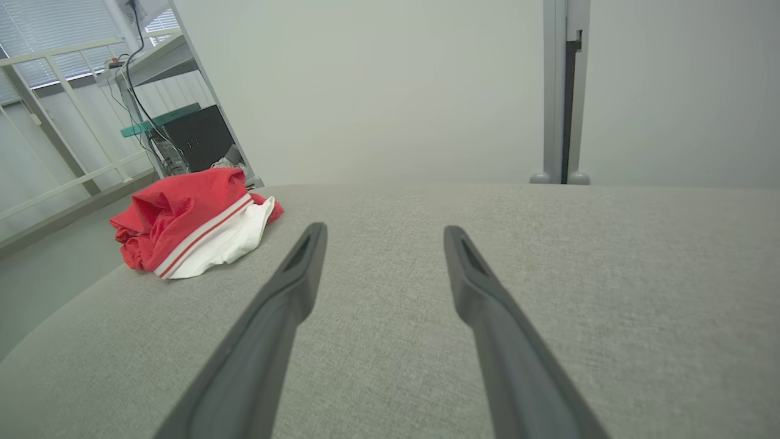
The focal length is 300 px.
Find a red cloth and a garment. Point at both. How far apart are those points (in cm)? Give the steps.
Red cloth: at (172, 208), depth ~ 36.5 cm
Garment: at (191, 226), depth ~ 37.3 cm
Offset in the image plane ~ 3.0 cm
Depth offset = 37.3 - 36.5 = 0.8 cm
Straight-line distance = sqrt(offset in the image plane**2 + depth offset**2) = sqrt(3.0**2 + 0.8**2) = 3.1 cm
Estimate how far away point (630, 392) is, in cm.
15.0
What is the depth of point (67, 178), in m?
2.271
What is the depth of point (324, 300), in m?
0.262
